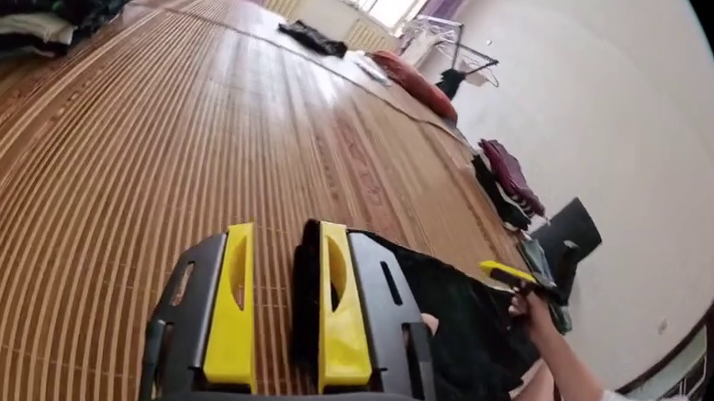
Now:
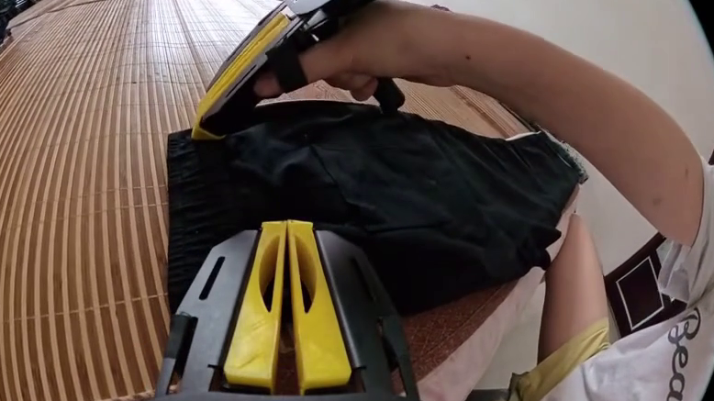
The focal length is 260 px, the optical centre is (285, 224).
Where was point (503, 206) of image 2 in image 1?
[487, 356]
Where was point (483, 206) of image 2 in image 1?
[472, 356]
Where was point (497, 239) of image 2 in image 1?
[474, 385]
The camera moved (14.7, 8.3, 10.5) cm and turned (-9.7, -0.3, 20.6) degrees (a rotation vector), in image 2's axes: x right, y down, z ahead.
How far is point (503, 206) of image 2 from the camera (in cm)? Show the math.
In image 1: (487, 356)
Lens distortion: too large to triangulate
Estimated depth: about 41.0 cm
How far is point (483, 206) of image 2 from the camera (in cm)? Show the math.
In image 1: (472, 356)
Lens distortion: too large to triangulate
Estimated depth: about 38.1 cm
